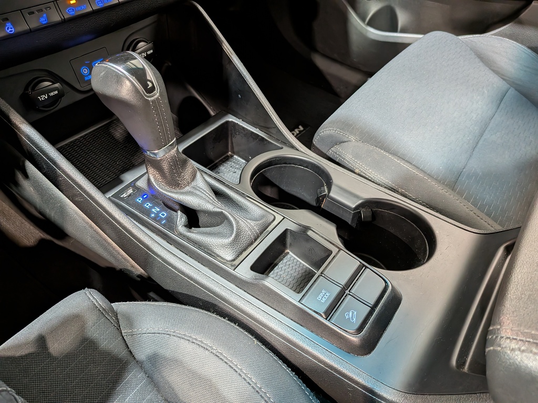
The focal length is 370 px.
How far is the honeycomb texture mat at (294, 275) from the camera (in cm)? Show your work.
Edge pixels: (276, 261), (307, 284)
True size ≈ 3.8 cm
Apparent size = √((307 − 276)² + (284 − 261)²) = 39 px
Distance = focal length × true size ÷ apparent size = 370 × 3.8 ÷ 39 = 36.1 cm
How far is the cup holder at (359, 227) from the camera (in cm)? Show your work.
Edge pixels: (265, 163), (426, 259)
True size ≈ 21.4 cm
Apparent size = √((426 − 265)² + (259 − 163)²) = 187 px
Distance = focal length × true size ÷ apparent size = 370 × 21.4 ÷ 187 = 42.3 cm
